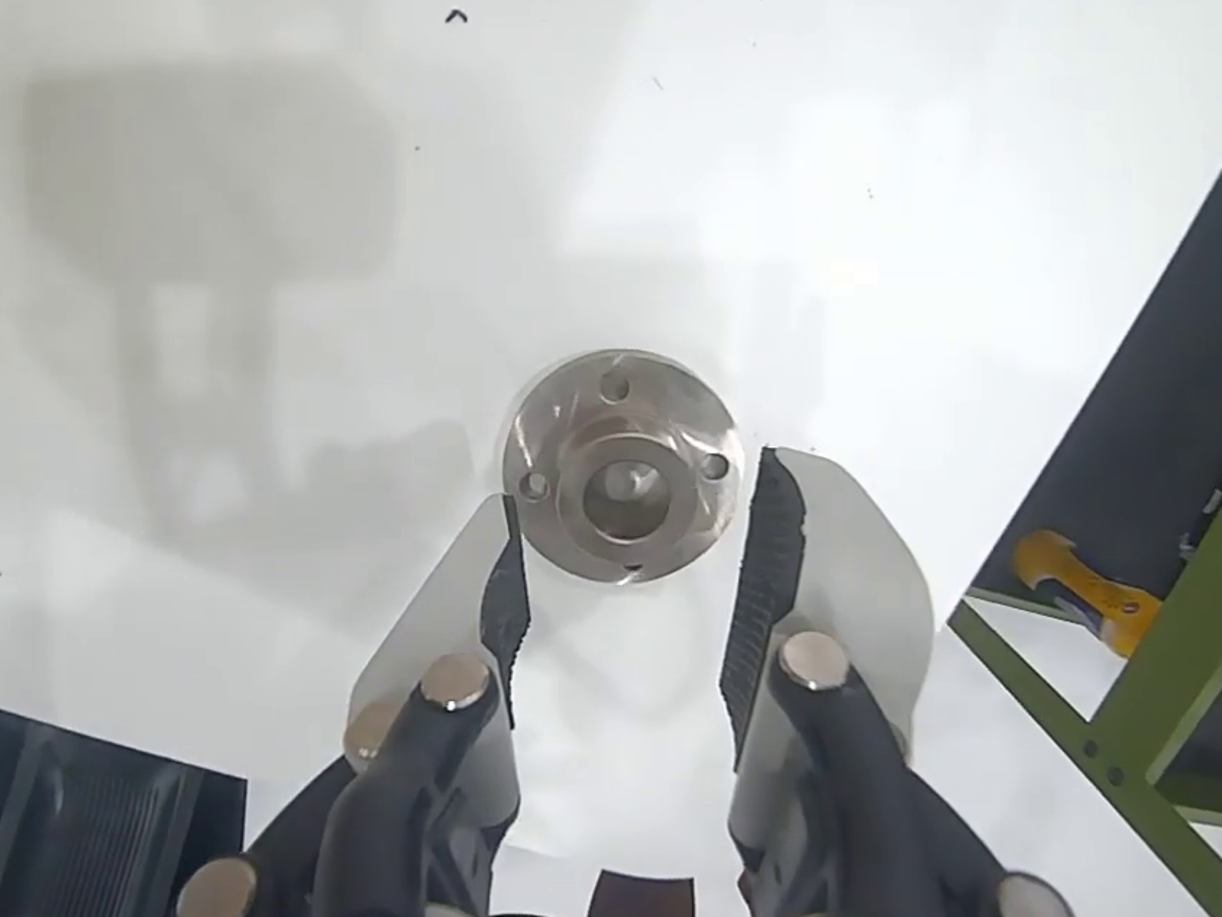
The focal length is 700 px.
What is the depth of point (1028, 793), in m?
1.089
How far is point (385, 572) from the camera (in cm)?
17.6
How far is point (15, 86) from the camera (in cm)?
13.1
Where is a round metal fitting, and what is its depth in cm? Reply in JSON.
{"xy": [620, 461], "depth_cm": 15.3}
